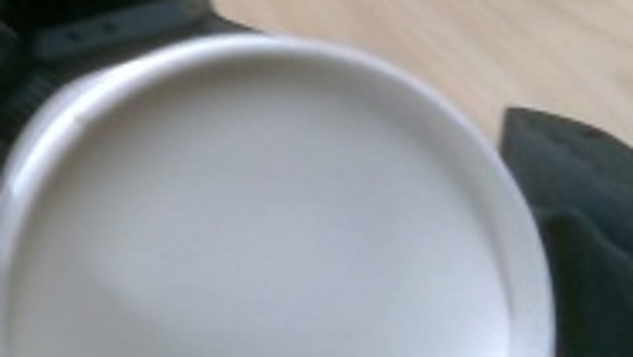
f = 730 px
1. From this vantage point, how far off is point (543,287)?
0.085 m
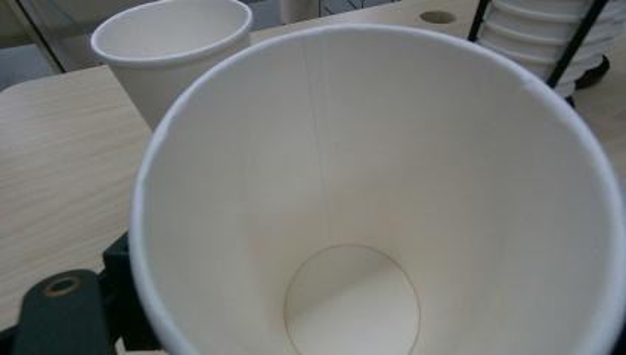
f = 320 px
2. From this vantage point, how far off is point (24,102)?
0.329 m
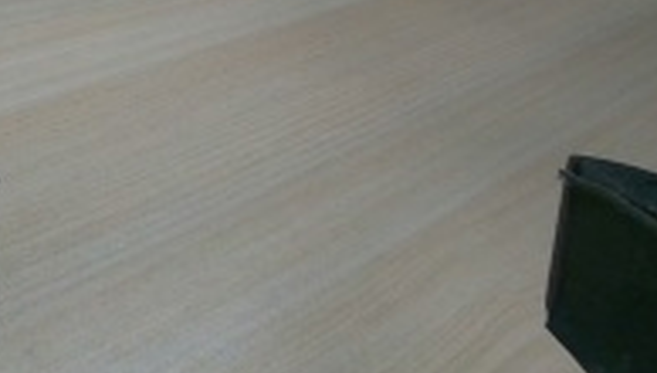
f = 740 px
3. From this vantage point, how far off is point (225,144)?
0.187 m
